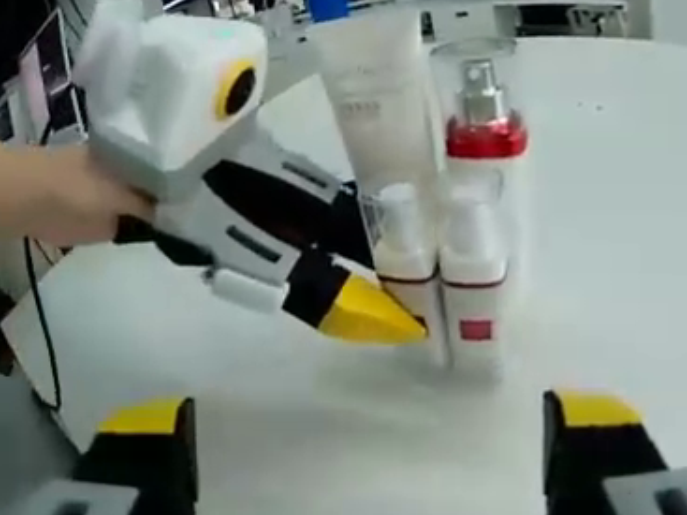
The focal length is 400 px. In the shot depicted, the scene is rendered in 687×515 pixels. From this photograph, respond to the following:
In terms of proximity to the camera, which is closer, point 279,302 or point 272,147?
point 279,302

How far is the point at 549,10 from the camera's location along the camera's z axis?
2.306m

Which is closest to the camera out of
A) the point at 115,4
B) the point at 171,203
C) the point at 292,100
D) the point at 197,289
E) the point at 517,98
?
the point at 115,4

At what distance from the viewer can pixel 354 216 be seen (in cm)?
20.1

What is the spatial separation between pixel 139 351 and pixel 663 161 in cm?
53.4

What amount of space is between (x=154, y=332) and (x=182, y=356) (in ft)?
0.174

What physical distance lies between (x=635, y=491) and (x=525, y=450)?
0.132 m

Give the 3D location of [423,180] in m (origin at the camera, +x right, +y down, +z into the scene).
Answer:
(0.041, -0.039, 0.193)

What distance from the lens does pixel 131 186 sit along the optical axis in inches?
6.04

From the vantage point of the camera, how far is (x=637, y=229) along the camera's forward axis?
0.246 meters

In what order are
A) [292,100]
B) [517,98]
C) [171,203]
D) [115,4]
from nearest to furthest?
[115,4] → [171,203] → [517,98] → [292,100]

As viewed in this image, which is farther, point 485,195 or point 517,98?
point 517,98

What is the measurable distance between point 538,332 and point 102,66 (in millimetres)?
258

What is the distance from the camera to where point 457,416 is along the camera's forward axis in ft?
0.630

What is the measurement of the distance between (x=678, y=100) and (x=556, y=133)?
25.8cm

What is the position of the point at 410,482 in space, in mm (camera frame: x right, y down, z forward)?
(31, 113, 171)

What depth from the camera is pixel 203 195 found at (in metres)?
0.166

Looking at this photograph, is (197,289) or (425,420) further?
(197,289)

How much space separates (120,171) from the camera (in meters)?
0.147

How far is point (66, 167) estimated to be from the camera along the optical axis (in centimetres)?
15.2

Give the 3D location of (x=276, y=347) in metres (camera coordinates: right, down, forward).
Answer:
(-0.048, 0.063, 0.270)

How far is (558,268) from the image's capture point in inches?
9.73

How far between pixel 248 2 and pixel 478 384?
568.1 cm
